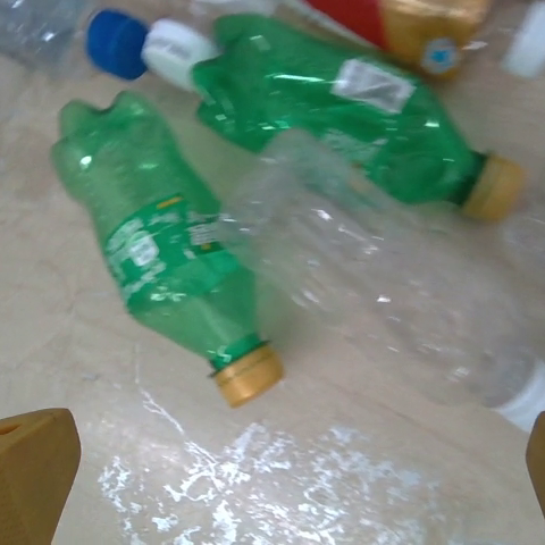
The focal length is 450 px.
**Question:** To stack the green bottle located at (118, 161) on top of the tan cap located at (254, 371), which way across the picture must the green bottle located at (118, 161) be moved, right or left?
**Answer:** right

**Question:** Which would be the incorrect pick if the instruction was 'take the one on the right in this view', the green bottle located at (118, 161) or the tan cap located at (254, 371)?
**Answer:** the green bottle

**Question:** Scanning upward from the bottom edge of the image, which of the tan cap located at (254, 371) or the green bottle located at (118, 161) do you hit last?
**Answer:** the green bottle

